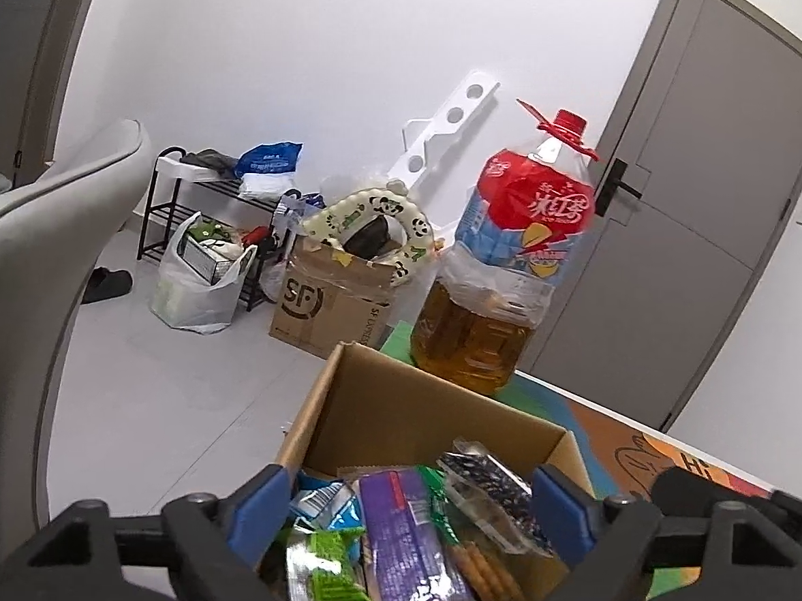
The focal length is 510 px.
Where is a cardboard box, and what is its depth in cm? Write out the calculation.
Pixel: (335, 296)
Edges: (282, 286), (386, 321)
Size in pixels = √((386 − 282)² + (321 − 286)²) = 110 px
Actual size ≈ 38.9 cm
Distance from the camera = focal length × actual size ÷ size in pixels = 510 × 38.9 ÷ 110 = 180.4 cm
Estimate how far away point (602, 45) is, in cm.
152.9
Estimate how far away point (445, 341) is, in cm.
48.3
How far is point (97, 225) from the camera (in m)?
0.263
